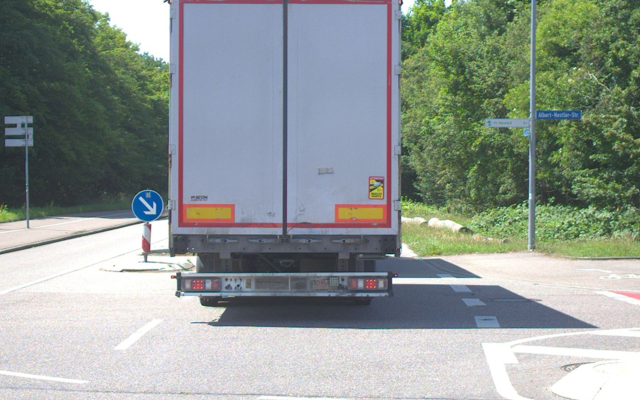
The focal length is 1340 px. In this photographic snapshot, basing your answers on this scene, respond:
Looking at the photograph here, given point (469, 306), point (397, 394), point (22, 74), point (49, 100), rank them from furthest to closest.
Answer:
point (49, 100) > point (22, 74) > point (469, 306) > point (397, 394)

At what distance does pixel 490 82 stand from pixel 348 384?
43729 millimetres

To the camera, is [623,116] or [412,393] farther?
[623,116]

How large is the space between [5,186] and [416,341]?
60034mm

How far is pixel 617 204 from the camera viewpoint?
111 ft

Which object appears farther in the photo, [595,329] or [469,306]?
[469,306]

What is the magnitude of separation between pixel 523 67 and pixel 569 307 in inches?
1133

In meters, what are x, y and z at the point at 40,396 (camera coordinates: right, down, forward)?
(-2.05, 1.43, 9.82)

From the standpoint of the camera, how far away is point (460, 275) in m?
24.1

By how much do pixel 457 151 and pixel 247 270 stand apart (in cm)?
4621

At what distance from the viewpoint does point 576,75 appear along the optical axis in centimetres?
4047

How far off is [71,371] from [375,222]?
4181 millimetres

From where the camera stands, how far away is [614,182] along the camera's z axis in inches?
1281

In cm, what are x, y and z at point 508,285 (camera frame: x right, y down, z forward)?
(307, 138, 2183)

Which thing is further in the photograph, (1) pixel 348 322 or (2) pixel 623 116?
(2) pixel 623 116

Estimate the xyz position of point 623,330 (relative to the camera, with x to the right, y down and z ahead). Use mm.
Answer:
(3220, 1374, 14203)

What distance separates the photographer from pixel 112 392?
9.97 meters

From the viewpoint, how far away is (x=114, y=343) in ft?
43.4

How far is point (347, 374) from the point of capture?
10863mm

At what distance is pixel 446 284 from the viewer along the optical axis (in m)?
22.0

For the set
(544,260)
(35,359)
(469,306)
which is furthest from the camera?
(544,260)

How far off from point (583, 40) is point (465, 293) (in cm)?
2220

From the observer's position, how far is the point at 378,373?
10.9m
